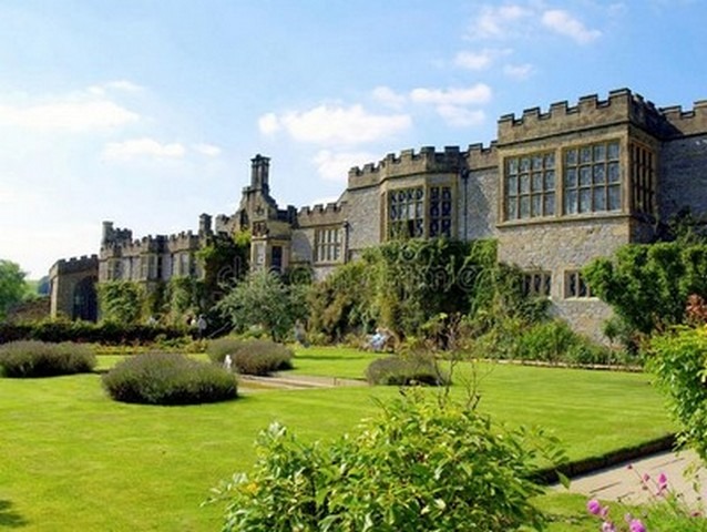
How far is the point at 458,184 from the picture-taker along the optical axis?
29625mm

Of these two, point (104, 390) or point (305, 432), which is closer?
point (305, 432)

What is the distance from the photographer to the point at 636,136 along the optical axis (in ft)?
76.6

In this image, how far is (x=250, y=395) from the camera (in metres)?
13.4

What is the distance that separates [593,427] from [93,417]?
7.03 m

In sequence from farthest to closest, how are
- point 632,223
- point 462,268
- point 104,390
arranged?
1. point 462,268
2. point 632,223
3. point 104,390

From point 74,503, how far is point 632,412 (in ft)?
27.9

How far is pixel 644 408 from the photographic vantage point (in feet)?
38.1

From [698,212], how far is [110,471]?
22.1 m

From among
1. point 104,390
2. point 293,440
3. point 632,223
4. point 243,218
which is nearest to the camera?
point 293,440

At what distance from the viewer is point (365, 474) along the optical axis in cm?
283

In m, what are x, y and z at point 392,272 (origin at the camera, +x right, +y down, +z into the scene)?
(1.68, 0.26, 30.19)

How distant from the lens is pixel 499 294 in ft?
86.0

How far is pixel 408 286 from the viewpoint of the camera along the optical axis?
2934 centimetres

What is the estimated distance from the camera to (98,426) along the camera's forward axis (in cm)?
941

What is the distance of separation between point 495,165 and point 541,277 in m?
5.42

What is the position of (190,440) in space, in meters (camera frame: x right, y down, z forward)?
(-1.96, 2.09, 8.45)

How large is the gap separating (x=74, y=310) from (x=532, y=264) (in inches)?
1797

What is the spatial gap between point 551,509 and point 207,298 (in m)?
40.5

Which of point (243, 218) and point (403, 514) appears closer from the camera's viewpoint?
point (403, 514)

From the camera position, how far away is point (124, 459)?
24.1 feet

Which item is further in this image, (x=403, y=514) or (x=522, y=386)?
(x=522, y=386)

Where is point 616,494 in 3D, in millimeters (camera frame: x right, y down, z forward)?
(2468, 2146, 6617)
